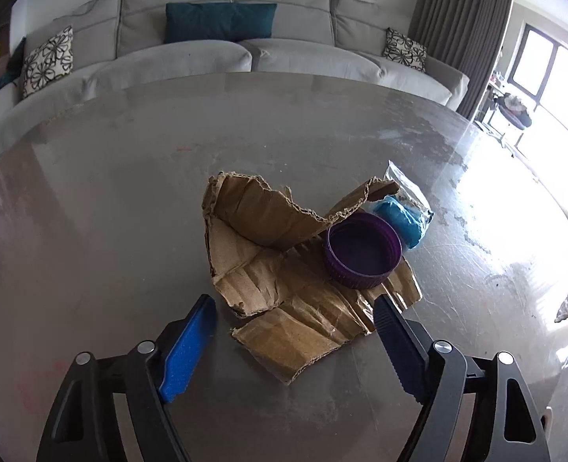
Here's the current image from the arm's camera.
**Question:** how far away is pixel x=223, y=105 from the camera in this shot
(A) 286 mm (B) 526 mm
**Answer:** (A)

**Question:** How far is pixel x=232, y=189 from where the picture was taken?
(A) 100 mm (B) 209 mm (C) 48 mm
**Answer:** (A)

**Question:** What's the camera's distance to pixel x=385, y=302?
(A) 210 mm (B) 47 mm (C) 100 mm
**Answer:** (C)

